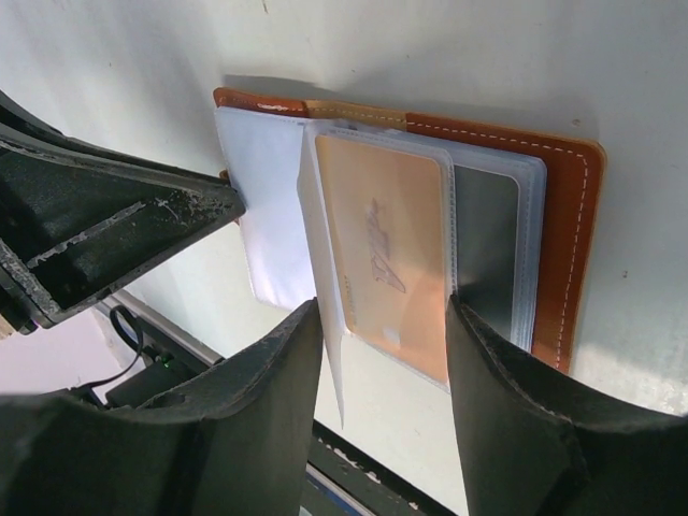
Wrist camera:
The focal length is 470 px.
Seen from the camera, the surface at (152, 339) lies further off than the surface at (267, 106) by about 28.5 cm.
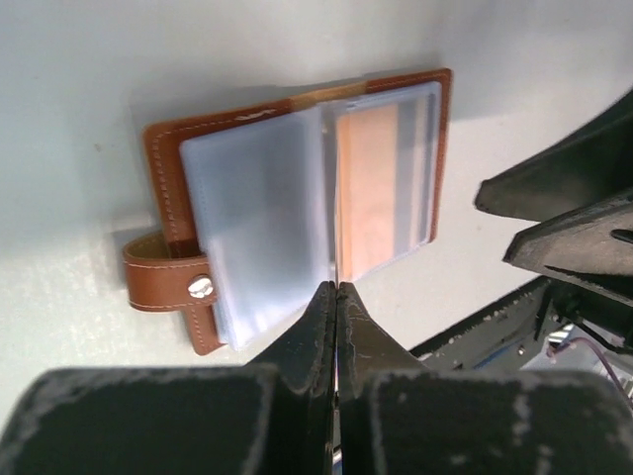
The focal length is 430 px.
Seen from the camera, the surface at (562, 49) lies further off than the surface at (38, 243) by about 14.3 cm.
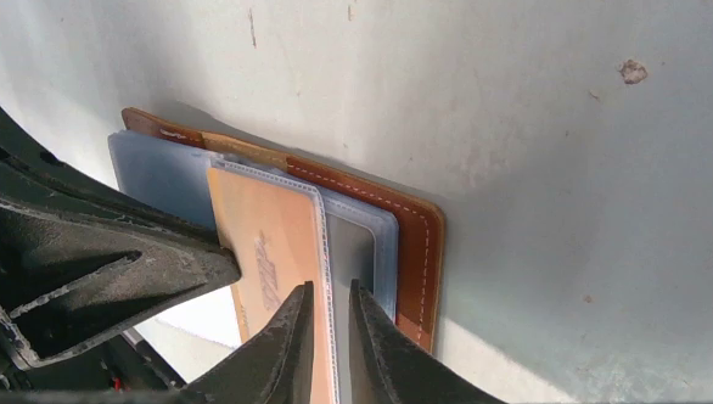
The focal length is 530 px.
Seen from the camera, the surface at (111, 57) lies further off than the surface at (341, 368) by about 5.3 cm.
